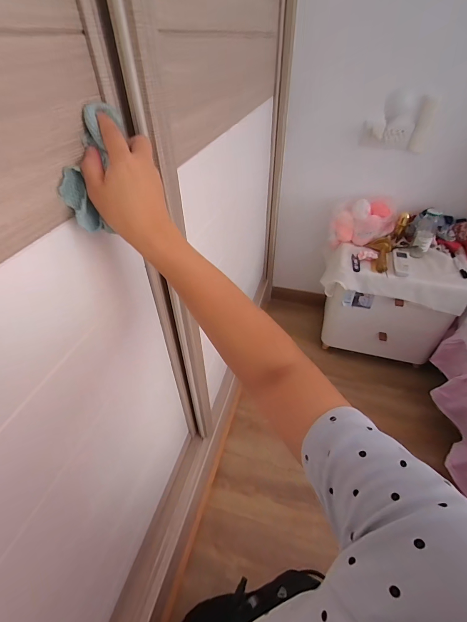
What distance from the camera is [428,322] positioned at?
1035mm

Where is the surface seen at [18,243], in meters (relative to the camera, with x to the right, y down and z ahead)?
(-0.190, -0.060, 0.263)

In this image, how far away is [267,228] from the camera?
125.6 centimetres

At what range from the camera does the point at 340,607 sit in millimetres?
177

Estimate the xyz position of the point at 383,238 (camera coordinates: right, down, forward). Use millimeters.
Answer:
(530, -257, 1046)

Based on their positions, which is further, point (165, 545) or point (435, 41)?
point (435, 41)

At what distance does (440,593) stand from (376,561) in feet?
0.105

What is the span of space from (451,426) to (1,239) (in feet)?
4.183

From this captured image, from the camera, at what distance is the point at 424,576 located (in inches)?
6.47

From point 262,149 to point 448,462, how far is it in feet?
3.722

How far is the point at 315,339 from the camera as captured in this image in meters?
1.298

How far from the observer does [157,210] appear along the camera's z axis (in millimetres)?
302

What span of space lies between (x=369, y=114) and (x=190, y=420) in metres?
1.396

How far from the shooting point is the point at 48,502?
0.358m

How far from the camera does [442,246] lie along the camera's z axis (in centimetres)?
103.6

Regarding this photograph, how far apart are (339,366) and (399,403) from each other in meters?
0.273

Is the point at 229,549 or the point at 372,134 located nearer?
the point at 229,549

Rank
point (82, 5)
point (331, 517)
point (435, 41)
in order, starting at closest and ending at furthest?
point (331, 517) < point (82, 5) < point (435, 41)

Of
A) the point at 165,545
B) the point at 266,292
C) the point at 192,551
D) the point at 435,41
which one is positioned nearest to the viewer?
the point at 165,545

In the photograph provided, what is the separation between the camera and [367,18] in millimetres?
1170

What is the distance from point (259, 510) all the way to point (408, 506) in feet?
2.751

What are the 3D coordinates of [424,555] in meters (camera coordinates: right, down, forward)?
(0.109, 0.140, 0.169)

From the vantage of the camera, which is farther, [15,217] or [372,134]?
[372,134]
